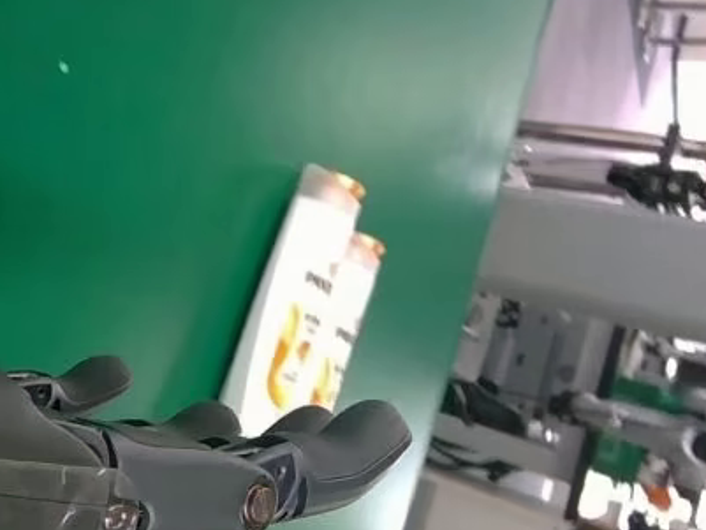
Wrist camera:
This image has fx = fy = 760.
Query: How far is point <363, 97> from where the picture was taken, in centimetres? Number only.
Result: 54.4
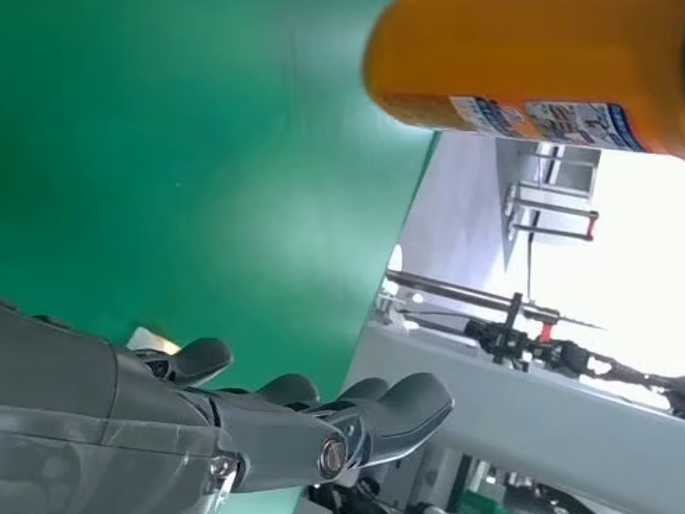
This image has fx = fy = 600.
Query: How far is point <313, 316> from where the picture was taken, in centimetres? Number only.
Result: 68.2
